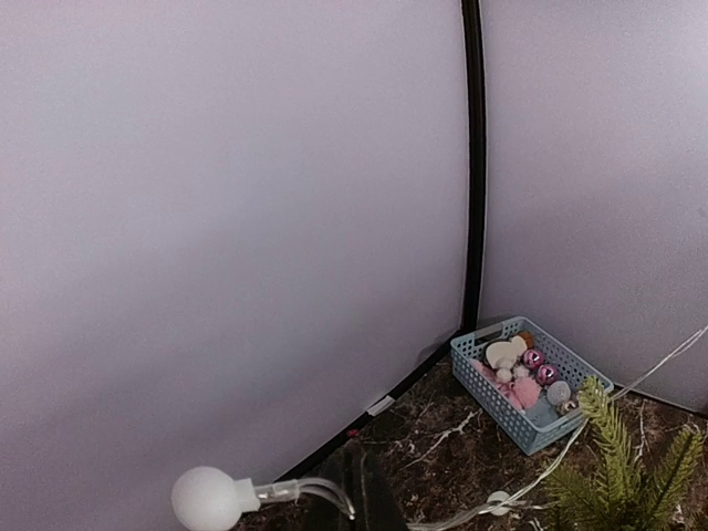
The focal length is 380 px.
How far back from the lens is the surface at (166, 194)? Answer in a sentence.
The depth is 36.1 centimeters.
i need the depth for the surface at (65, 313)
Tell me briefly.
Approximately 30.5 centimeters.
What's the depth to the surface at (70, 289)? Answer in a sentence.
It's 30.5 centimeters away.
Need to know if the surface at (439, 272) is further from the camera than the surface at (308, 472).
yes
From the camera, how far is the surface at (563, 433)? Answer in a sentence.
That's 56.0 centimeters.
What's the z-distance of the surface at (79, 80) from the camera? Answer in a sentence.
It's 26.3 centimeters away.
